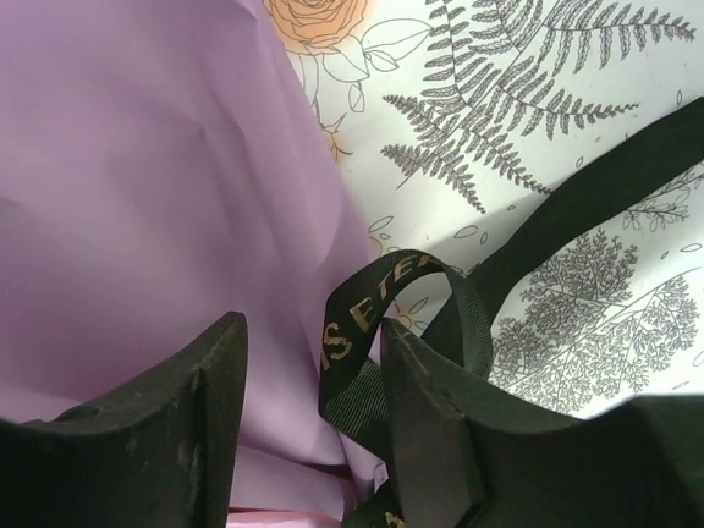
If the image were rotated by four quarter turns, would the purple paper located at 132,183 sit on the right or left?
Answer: left
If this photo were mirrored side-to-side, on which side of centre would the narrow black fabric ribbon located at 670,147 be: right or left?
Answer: left
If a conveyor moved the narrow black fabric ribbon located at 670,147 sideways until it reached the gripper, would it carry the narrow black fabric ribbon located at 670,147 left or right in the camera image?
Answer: left
